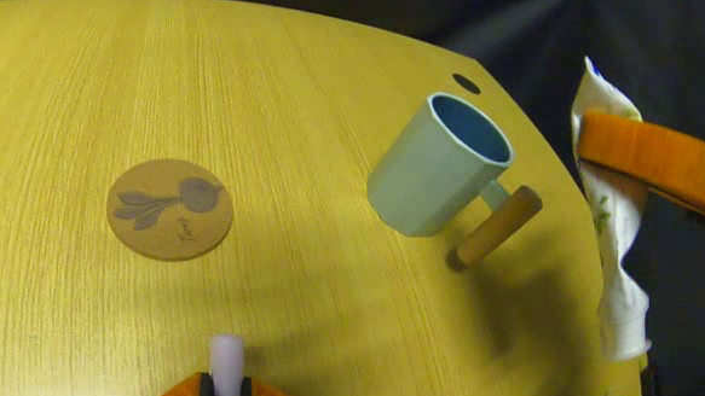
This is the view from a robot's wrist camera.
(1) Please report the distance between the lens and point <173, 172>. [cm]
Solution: approx. 25 centimeters
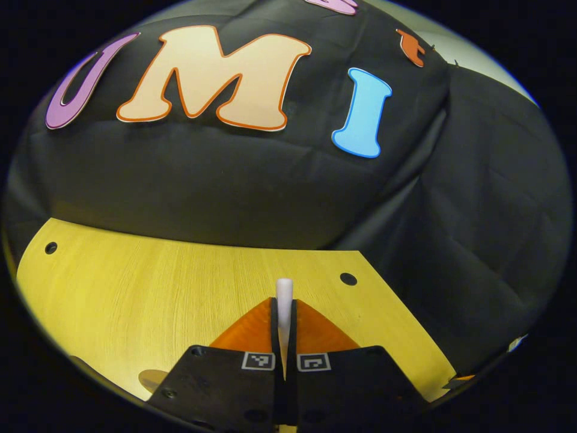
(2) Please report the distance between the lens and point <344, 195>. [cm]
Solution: approx. 52 centimeters
